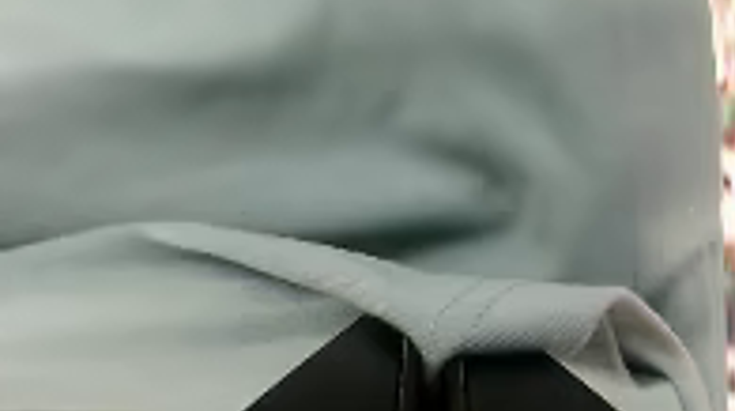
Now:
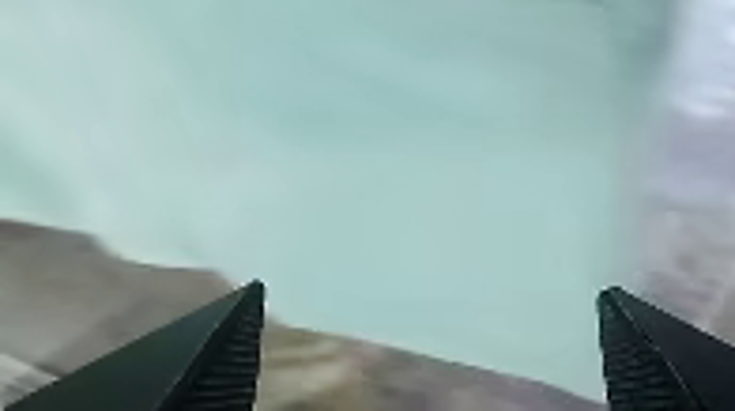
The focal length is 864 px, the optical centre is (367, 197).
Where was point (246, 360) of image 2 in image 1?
on the gripper
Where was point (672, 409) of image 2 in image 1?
on the gripper
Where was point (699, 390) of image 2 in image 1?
on the gripper
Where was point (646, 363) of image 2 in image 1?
on the gripper
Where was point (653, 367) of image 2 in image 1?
on the gripper
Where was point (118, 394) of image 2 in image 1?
on the gripper
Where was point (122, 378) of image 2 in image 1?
on the gripper
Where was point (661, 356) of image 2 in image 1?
on the gripper
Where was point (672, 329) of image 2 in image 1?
on the gripper
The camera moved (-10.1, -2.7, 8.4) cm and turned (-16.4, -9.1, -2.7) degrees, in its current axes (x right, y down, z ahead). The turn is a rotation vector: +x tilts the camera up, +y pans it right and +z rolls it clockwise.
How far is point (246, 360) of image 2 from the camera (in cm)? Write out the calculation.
Match in image 1: it moves with the camera, so can't triangulate
Depth ≈ 15.7 cm
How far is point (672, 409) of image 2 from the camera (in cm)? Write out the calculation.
Match in image 1: it moves with the camera, so can't triangulate
Depth ≈ 13.3 cm
